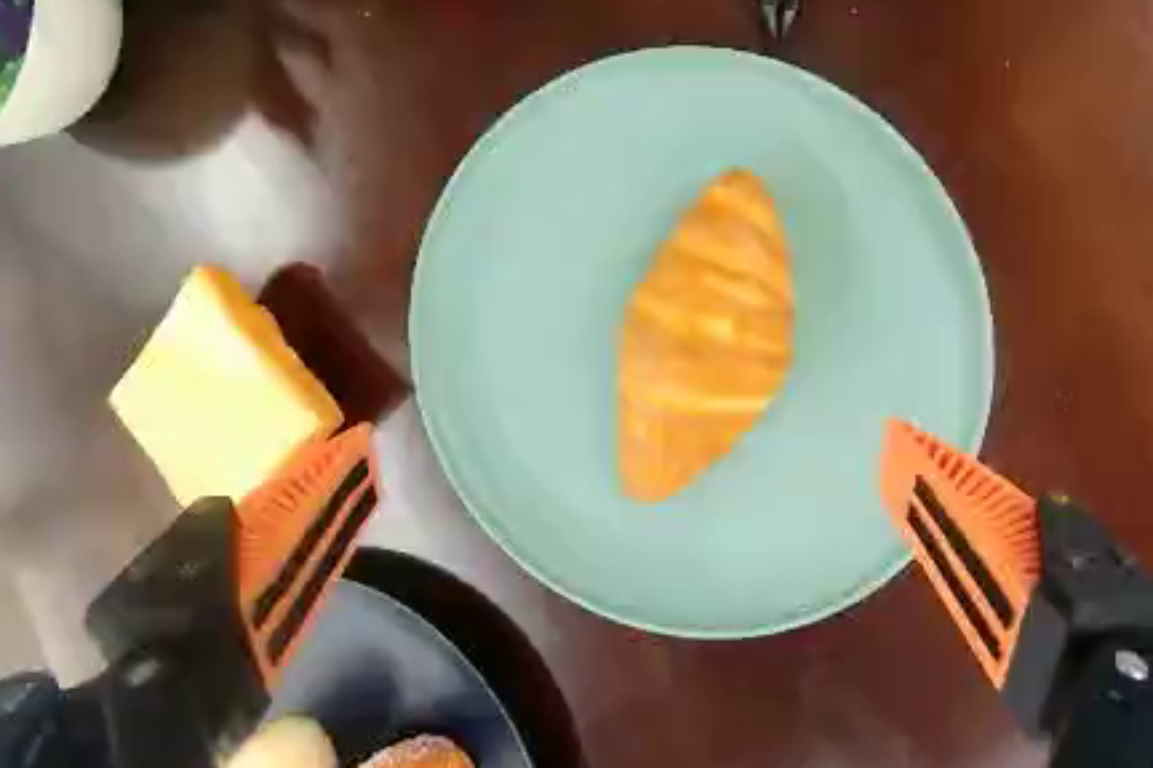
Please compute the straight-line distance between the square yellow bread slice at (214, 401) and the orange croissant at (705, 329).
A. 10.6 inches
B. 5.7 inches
A. 10.6 inches
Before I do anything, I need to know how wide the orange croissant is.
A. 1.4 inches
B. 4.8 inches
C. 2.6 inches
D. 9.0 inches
C. 2.6 inches
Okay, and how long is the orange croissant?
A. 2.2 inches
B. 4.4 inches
B. 4.4 inches
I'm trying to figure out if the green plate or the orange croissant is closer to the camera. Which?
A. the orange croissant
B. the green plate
A. the orange croissant
